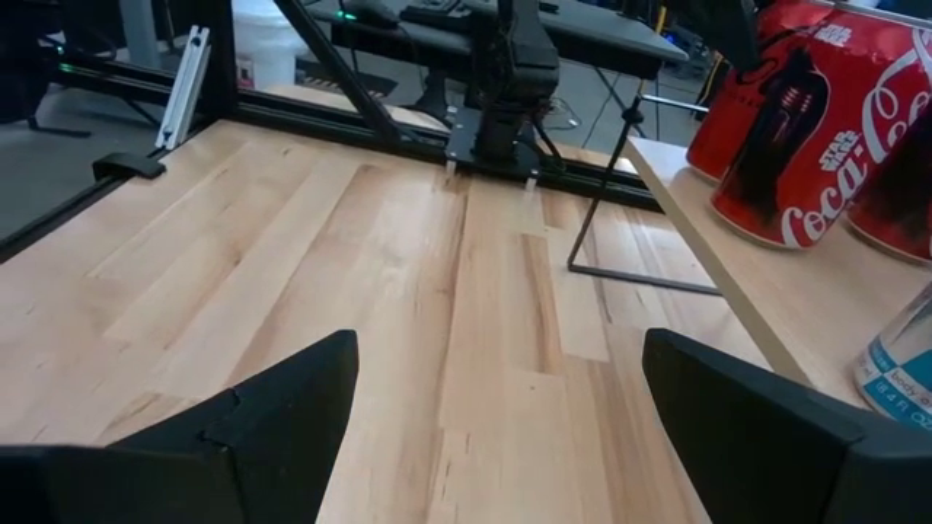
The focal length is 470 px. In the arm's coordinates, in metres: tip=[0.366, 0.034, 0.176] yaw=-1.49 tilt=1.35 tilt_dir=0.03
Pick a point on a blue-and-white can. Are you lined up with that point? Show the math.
Blue-and-white can: at (906, 357)
Where the gripper would land if lowered vertically: below the picture
Offset right in the picture ≈ 0.157 m
Offset up in the picture ≈ 0.042 m
Picture right, in the arm's axes = (cos(yaw), sin(yaw)) = (cos(-1.49), sin(-1.49)) = (0.081, -0.997)
Picture up, in the arm's axes = (-sin(yaw), cos(yaw)) = (0.997, 0.081)
Move = offset right × picture right + offset up × picture up = 0.157 × (0.081, -0.997) + 0.042 × (0.997, 0.081) = (0.055, -0.153) m
Target = tip + move = (0.366, 0.034) + (0.055, -0.153) = (0.421, -0.119) m
Length of the move = √(0.055² + (-0.153)²) = 0.163 m
Lined up (within 0.02 m)? 0.163 ≥ 0.02, so no
